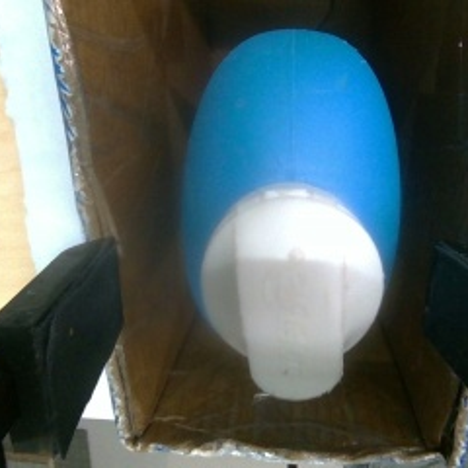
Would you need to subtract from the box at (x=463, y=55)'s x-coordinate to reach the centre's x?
yes
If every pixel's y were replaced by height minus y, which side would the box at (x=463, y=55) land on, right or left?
right
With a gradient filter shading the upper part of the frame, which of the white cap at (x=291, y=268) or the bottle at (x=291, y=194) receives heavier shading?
the bottle
